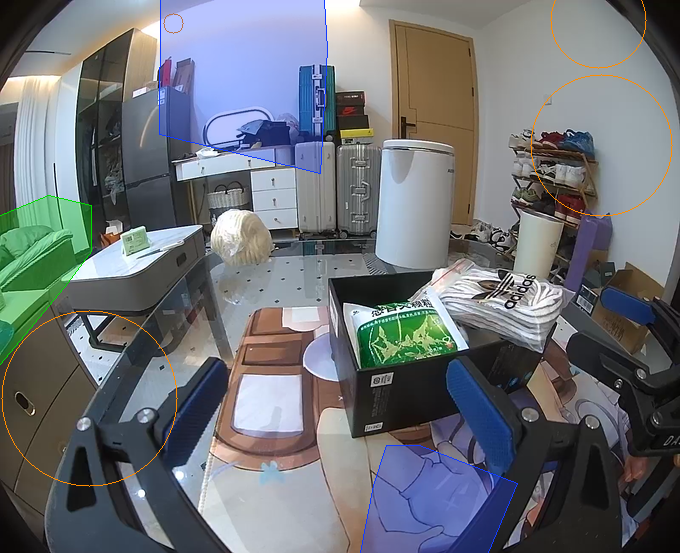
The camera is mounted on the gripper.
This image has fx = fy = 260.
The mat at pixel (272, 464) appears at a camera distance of 5.6 inches.
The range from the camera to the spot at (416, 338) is 6.8 inches.
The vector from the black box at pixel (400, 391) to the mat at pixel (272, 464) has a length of 4.0 inches.
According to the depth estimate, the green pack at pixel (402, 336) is 6.8 inches from the camera.
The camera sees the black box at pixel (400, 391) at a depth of 5.8 inches.
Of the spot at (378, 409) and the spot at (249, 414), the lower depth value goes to the spot at (378, 409).
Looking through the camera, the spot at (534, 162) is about 48.6 inches away.
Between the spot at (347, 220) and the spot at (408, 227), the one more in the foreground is the spot at (408, 227).
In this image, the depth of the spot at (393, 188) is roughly 16.4 inches.
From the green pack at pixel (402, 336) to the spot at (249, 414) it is 5.3 inches.
